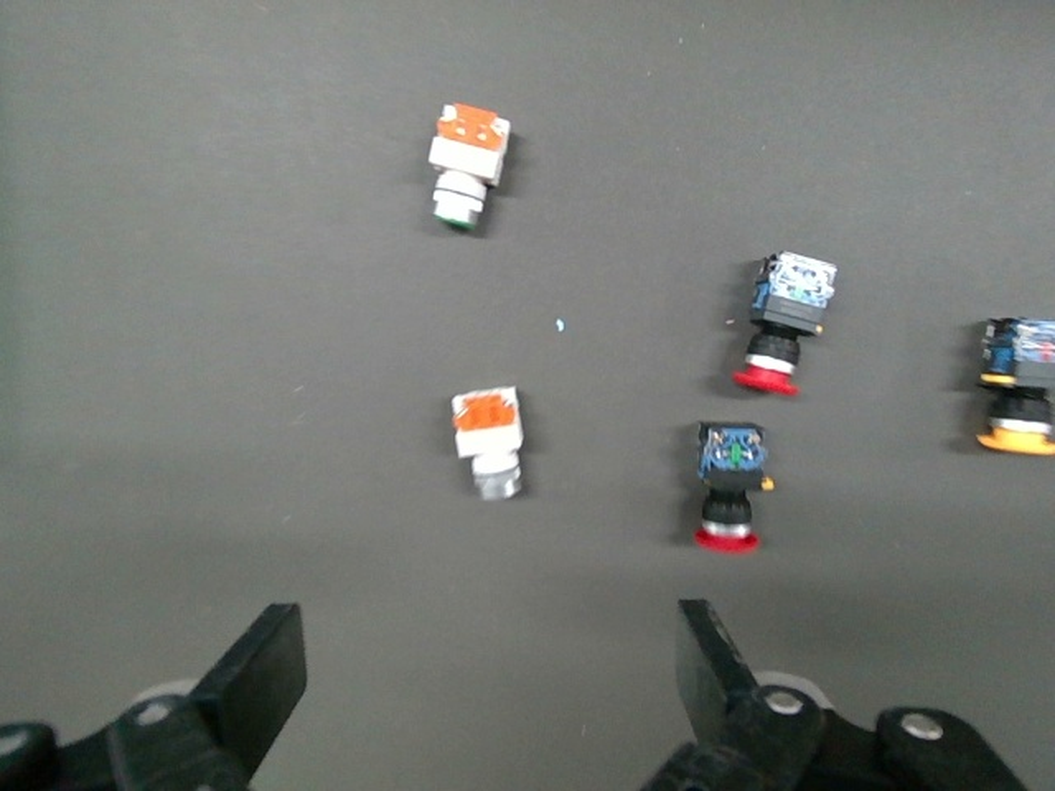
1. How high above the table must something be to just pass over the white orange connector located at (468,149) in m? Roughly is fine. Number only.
0.03
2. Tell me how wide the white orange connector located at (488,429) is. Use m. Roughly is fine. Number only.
0.04
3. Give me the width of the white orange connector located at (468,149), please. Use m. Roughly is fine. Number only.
0.04
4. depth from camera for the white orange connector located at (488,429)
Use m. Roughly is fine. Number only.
0.37
